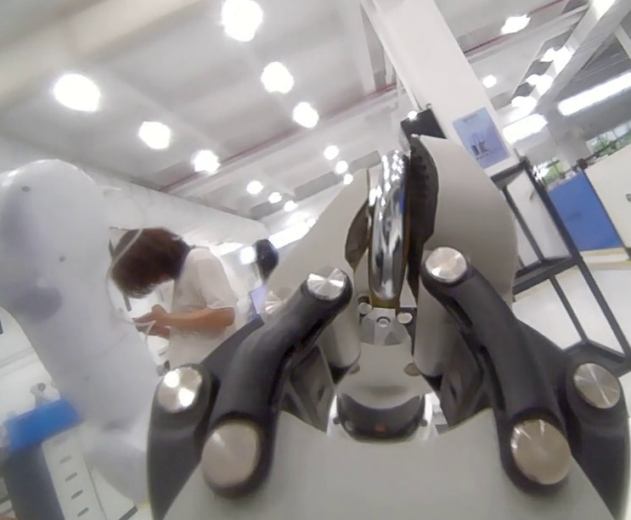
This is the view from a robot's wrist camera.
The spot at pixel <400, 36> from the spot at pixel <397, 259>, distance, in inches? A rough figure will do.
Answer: 172 inches
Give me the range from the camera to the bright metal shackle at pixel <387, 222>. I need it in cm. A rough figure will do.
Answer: 12 centimeters
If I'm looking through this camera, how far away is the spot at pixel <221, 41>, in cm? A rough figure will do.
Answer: 454 centimeters
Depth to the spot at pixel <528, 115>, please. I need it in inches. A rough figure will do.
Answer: 251 inches
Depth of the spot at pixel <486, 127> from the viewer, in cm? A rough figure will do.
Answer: 356 centimeters
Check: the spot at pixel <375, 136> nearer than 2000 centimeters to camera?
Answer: Yep
